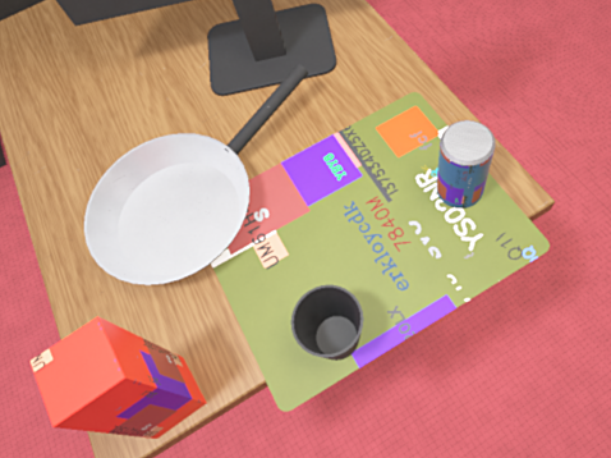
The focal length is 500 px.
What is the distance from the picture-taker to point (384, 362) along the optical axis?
4.682ft

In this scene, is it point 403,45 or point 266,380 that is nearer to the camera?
point 266,380

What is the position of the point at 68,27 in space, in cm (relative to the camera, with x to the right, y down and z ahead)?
(-46.1, -39.3, 100.3)

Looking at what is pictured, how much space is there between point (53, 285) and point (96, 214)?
0.390 ft

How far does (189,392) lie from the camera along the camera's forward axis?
60.9cm

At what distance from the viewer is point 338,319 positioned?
2.138 ft

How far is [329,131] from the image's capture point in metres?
0.785

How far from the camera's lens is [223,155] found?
0.763 meters

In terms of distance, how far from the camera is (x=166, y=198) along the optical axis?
78.1cm

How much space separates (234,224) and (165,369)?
0.234 meters

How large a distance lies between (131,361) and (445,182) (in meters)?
0.420

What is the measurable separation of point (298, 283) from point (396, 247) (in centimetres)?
14.3

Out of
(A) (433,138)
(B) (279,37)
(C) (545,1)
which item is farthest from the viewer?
(C) (545,1)

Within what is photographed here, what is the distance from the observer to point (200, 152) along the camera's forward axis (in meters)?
0.786

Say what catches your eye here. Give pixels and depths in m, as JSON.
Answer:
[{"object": "can", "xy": [464, 163], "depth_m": 0.582}, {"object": "box", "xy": [115, 383], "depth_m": 0.464}, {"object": "pan", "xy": [174, 201], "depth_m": 0.777}]

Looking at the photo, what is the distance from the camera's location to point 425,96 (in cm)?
78.0

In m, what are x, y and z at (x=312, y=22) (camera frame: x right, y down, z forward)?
(0.012, -0.367, 0.880)
